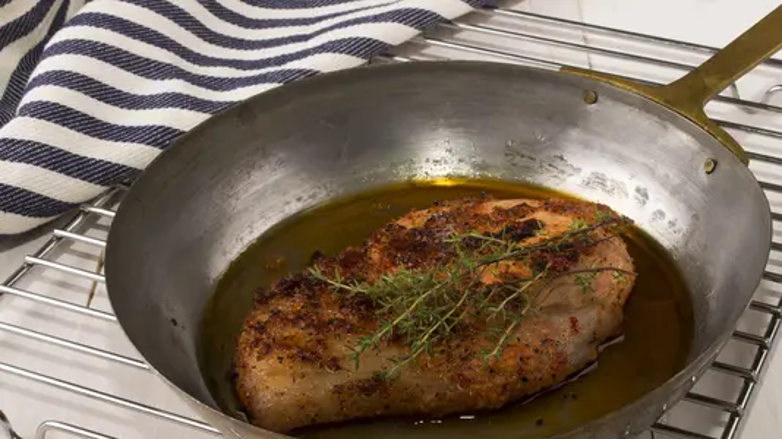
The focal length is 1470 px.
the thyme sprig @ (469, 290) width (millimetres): 58
